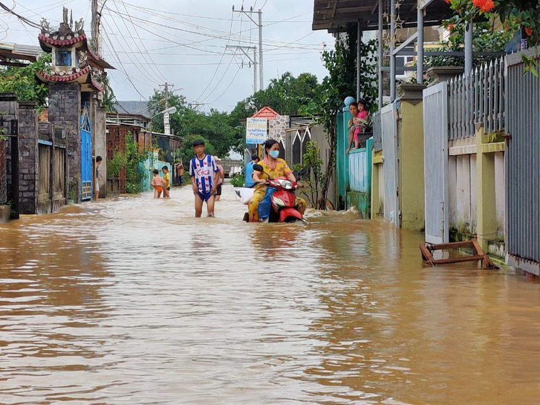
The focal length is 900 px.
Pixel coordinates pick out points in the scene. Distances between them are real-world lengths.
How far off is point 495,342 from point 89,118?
25.7 metres

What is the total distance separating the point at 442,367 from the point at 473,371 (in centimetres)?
17

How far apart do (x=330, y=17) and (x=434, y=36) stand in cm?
2207

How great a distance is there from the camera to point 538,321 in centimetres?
581

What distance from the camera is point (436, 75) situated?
37.9 ft

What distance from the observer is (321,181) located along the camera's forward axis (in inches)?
920

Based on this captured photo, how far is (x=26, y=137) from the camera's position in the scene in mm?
19709

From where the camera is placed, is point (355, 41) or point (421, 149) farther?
point (355, 41)

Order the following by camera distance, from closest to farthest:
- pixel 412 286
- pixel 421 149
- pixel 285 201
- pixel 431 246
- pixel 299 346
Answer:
1. pixel 299 346
2. pixel 412 286
3. pixel 431 246
4. pixel 421 149
5. pixel 285 201

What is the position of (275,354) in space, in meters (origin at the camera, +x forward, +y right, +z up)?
(4.80, 0.03, -0.81)

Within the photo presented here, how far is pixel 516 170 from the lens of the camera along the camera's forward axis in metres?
8.36

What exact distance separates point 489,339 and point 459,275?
317cm

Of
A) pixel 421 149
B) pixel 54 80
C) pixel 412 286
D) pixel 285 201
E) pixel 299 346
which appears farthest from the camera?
pixel 54 80

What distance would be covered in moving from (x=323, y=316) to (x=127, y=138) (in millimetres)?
38373

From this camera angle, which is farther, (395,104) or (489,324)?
(395,104)

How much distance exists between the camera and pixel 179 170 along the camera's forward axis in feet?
182

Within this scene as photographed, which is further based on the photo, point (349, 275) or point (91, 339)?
point (349, 275)

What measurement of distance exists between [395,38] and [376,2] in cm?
185

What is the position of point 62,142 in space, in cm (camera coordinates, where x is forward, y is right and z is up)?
(2443, -562, 163)

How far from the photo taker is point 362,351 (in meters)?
4.91

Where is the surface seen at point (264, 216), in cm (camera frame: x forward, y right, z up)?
(1675, -11, -26)

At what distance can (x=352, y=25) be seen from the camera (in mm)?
20082

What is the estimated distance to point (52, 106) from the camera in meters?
26.7
